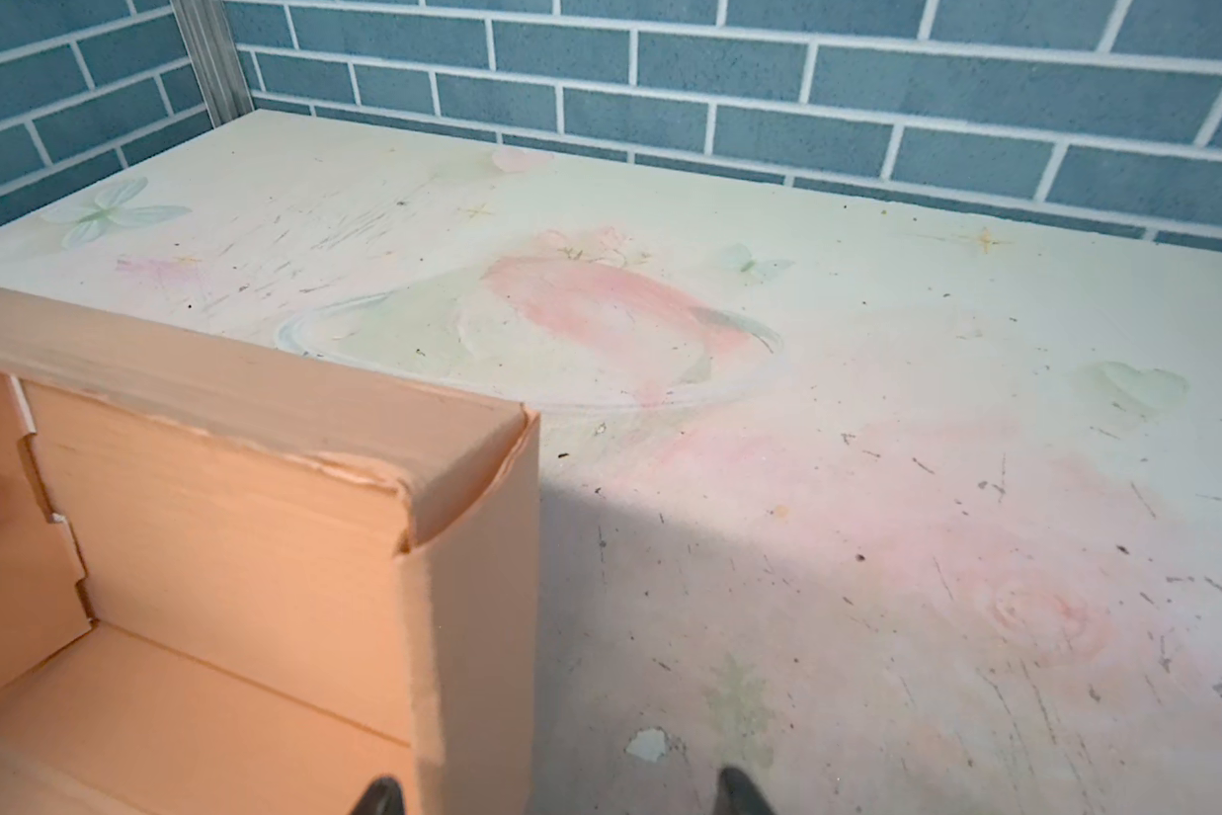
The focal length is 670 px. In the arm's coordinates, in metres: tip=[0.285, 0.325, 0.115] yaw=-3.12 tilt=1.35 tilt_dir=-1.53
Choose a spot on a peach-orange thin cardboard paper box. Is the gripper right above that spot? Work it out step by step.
Peach-orange thin cardboard paper box: pixel (231, 620)
Going straight down, the gripper lands: below the image
Offset right in the image ≈ -0.093 m
Offset up in the image ≈ 0.074 m
Image right, in the arm's axes = (cos(yaw), sin(yaw)) = (cos(-3.12), sin(-3.12)) = (-1.000, -0.022)
Image up, in the arm's axes = (-sin(yaw), cos(yaw)) = (0.022, -1.000)
Move = offset right × image right + offset up × image up = -0.093 × (-1.000, -0.022) + 0.074 × (0.022, -1.000) = (0.095, -0.072) m
New position = tip + move = (0.285, 0.325) + (0.095, -0.072) = (0.380, 0.253) m
Distance to move = √(0.095² + (-0.072)²) = 0.119 m
Lined up (within 0.02 m)? 0.119 ≥ 0.02, so no
